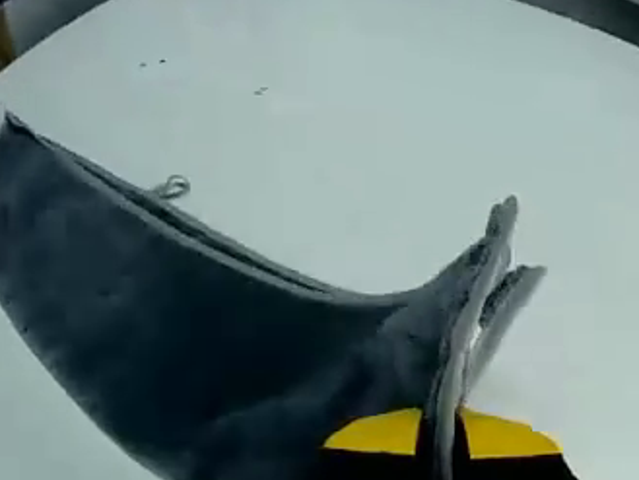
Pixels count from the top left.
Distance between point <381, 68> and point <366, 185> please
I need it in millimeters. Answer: 212 mm
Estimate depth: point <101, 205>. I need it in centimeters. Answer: 34.5 cm
